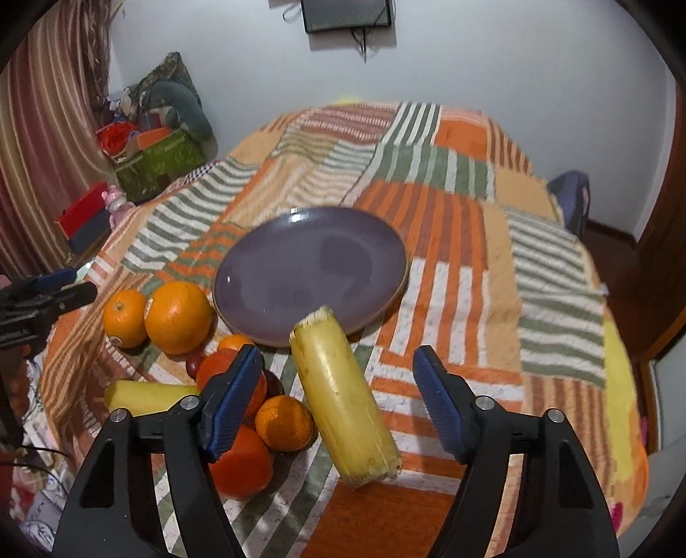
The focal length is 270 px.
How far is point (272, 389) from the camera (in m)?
0.17
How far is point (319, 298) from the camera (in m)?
0.23
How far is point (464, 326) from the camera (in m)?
0.20
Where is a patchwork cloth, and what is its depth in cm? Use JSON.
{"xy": [503, 295], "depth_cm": 20.7}
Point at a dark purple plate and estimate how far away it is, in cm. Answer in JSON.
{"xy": [339, 258], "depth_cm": 26.7}
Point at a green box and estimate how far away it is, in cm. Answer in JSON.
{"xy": [144, 175], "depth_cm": 112.3}
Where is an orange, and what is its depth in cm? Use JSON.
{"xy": [177, 310], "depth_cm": 18.8}
